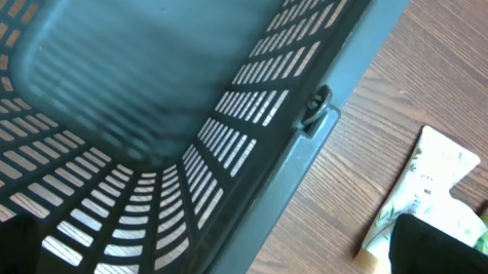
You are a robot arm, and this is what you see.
What lateral correction lines the TCP up with the basket at pixel x=122, y=67? Give it in inches. No need to be exact. Just the number. Count right as positive.
Answer:
-4
After going 30 in forward, am I still short of the basket at pixel x=122, y=67?
Answer:
No
